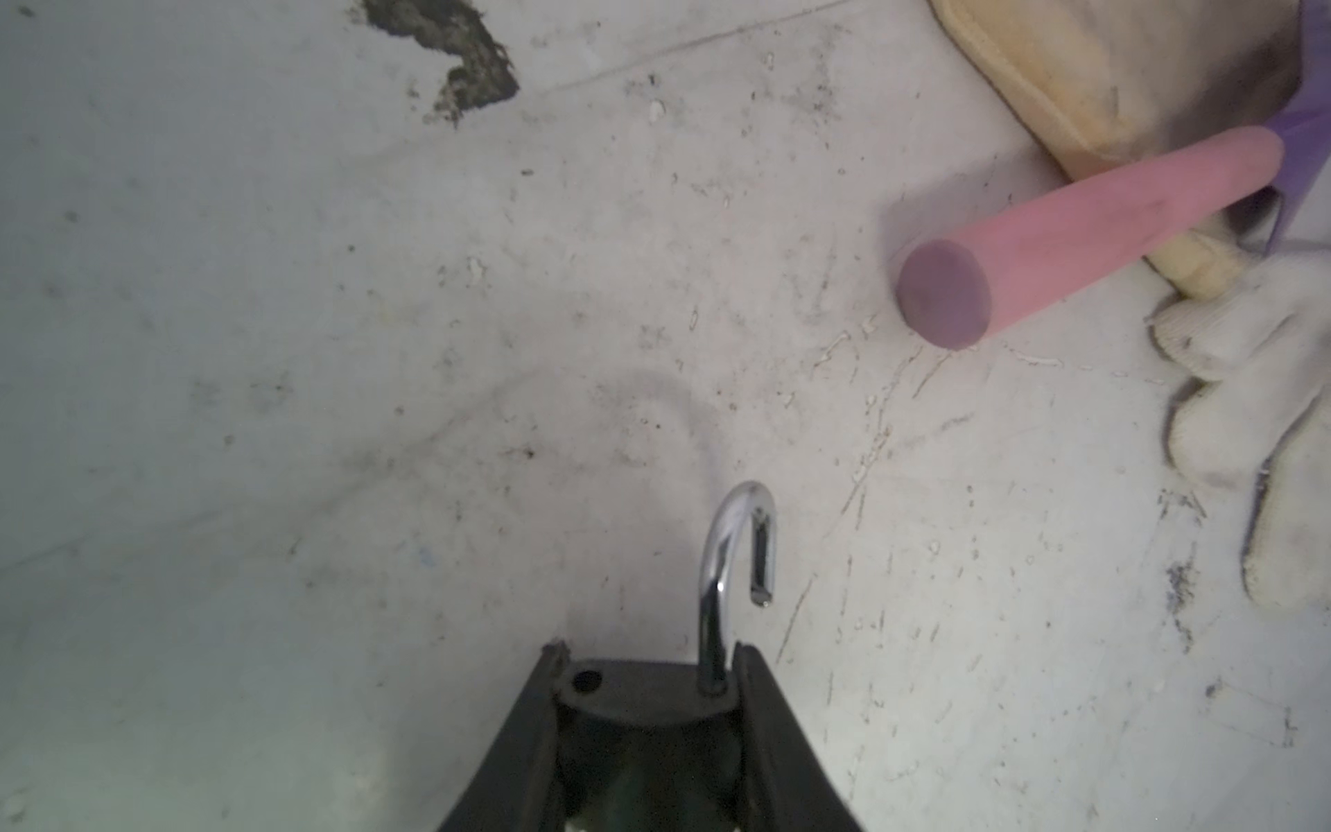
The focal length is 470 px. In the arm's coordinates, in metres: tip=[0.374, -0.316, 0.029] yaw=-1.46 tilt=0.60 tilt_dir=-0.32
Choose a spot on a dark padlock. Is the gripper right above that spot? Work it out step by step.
Dark padlock: pixel (658, 747)
Spot straight below the gripper: (649, 680)
Error right in the picture ≈ -0.005 m
Error up in the picture ≈ 0.002 m
Picture right, in the arm's axes = (cos(yaw), sin(yaw)) = (cos(-1.46), sin(-1.46)) = (0.111, -0.994)
Picture up, in the arm's axes = (-sin(yaw), cos(yaw)) = (0.994, 0.111)
Move = error right * picture right + error up * picture up = -0.005 * (0.111, -0.994) + 0.002 * (0.994, 0.111) = (0.001, 0.005) m
Target = tip + move = (0.374, -0.316) + (0.001, 0.005) = (0.375, -0.311) m
Length of the move = sqrt(0.001^2 + 0.005^2) = 0.005 m
Lined up (within 0.02 m)? 0.005 < 0.02, so yes
